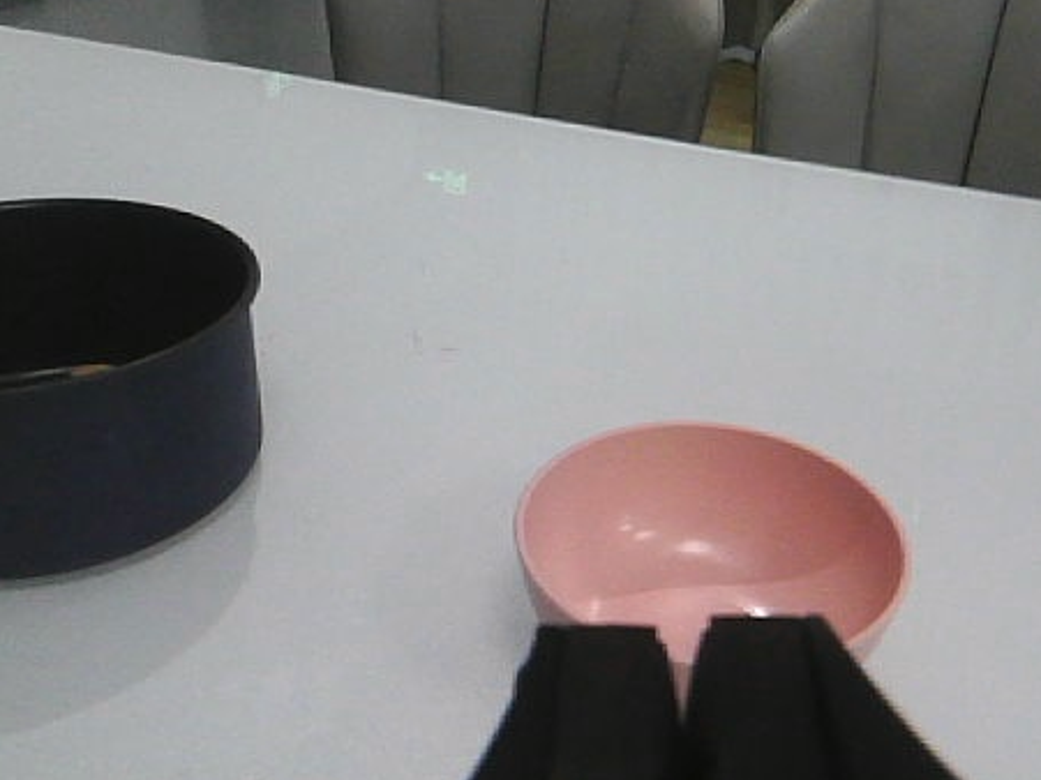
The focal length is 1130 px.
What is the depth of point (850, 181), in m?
0.87
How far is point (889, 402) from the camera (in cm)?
58.6
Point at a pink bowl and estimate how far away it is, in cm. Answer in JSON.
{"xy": [670, 525], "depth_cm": 44.4}
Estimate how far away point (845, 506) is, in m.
0.42
